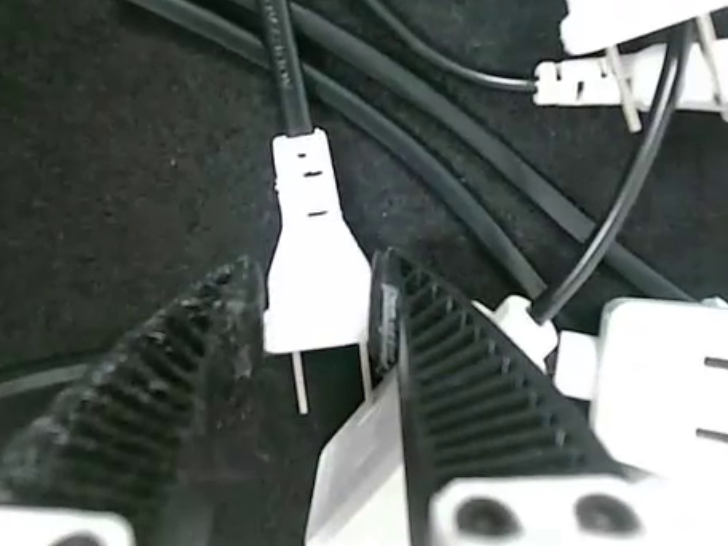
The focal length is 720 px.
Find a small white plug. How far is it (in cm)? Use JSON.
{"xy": [320, 275], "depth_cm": 12.3}
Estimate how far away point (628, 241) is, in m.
0.138
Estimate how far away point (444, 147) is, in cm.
13.2
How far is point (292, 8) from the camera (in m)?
0.122
